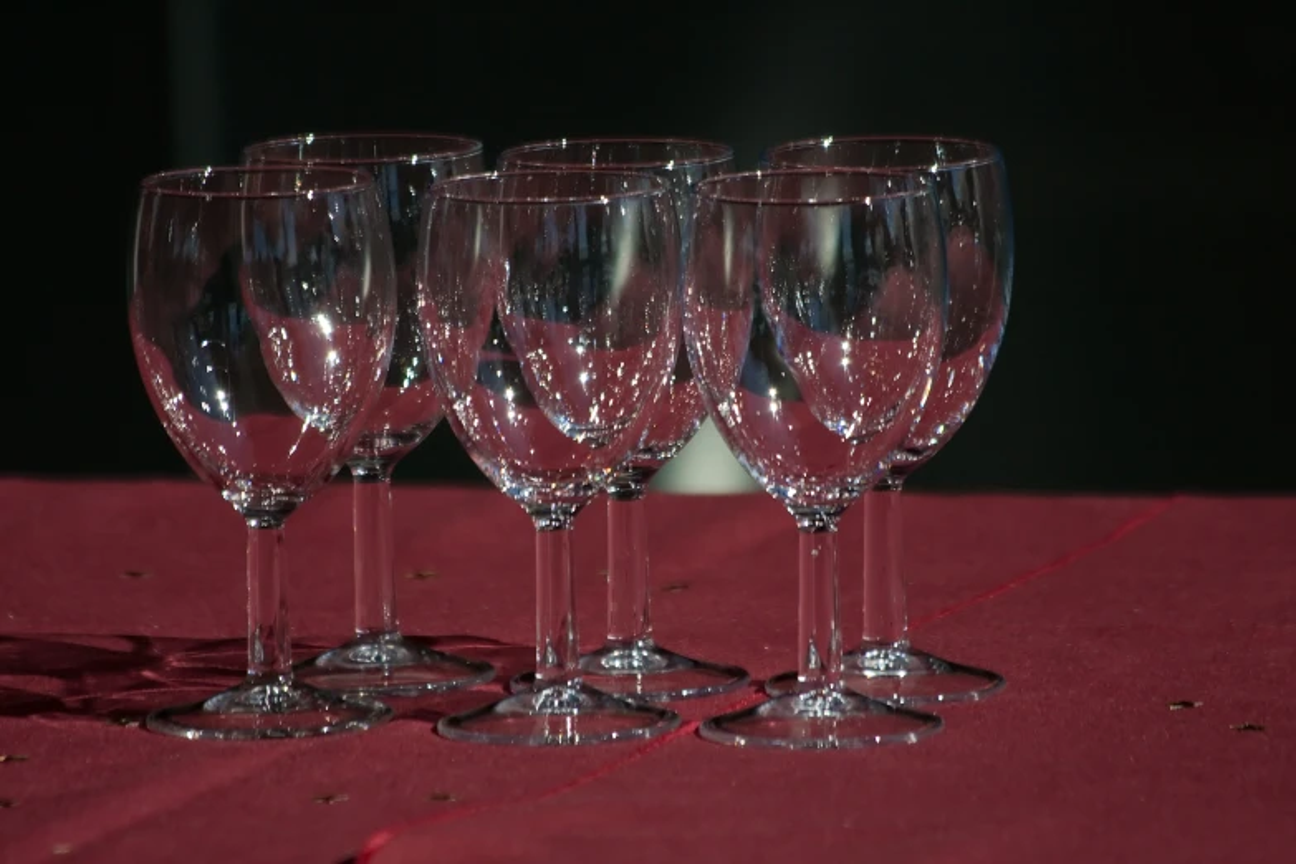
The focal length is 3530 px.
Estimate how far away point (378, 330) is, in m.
0.858
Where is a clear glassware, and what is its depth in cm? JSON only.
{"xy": [818, 389], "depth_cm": 83.8}
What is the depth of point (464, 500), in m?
1.104
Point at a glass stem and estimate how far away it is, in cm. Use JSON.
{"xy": [373, 548], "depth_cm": 96.8}
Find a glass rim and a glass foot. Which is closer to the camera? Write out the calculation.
Glass rim: pixel (398, 136), depth ≈ 97.7 cm
Glass foot: pixel (270, 714), depth ≈ 87.4 cm
Comparison: 87.4 < 97.7
Closer to the camera: glass foot
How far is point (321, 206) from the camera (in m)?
0.852
